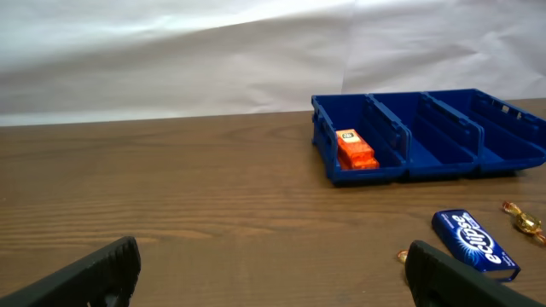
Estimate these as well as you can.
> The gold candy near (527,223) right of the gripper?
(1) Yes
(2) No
1
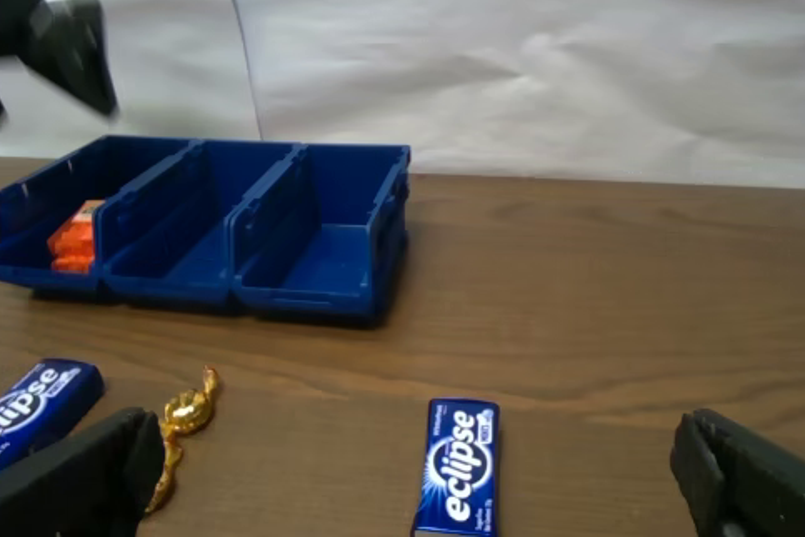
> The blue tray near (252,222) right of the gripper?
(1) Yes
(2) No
2
